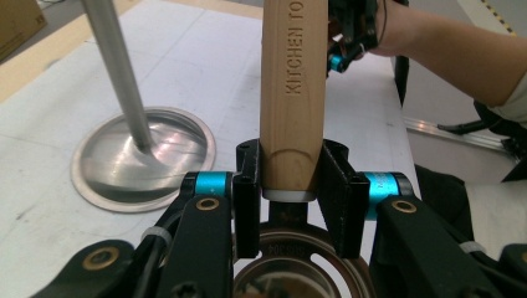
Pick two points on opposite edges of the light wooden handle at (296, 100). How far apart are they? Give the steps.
True size ≈ 2.0 cm
Edge pixels: (262, 99), (324, 101)
Apparent size = √((324 - 262)² + (101 - 99)²) = 62 px
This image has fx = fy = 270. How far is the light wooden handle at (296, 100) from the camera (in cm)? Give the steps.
Distance = focal length · true size / apparent size = 270 · 2.0 / 62 = 8.7 cm
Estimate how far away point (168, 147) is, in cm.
30.1
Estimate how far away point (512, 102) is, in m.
0.358
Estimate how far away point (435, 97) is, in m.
1.554
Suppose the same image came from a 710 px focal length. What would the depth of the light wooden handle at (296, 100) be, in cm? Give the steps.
Distance = focal length · true size / apparent size = 710 · 2.0 / 62 = 22.9 cm
